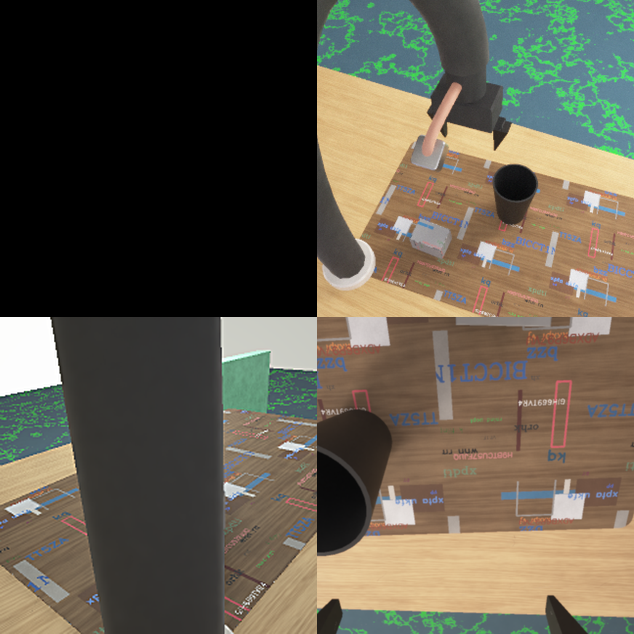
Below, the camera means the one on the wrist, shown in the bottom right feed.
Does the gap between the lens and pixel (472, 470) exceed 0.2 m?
Yes.

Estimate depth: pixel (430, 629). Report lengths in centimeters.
138.9 cm.

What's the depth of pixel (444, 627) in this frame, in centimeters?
138.4 cm.

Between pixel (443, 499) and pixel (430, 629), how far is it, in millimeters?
1282 mm.

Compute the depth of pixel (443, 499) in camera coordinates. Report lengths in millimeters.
311 mm.

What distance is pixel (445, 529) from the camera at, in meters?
0.327 m.

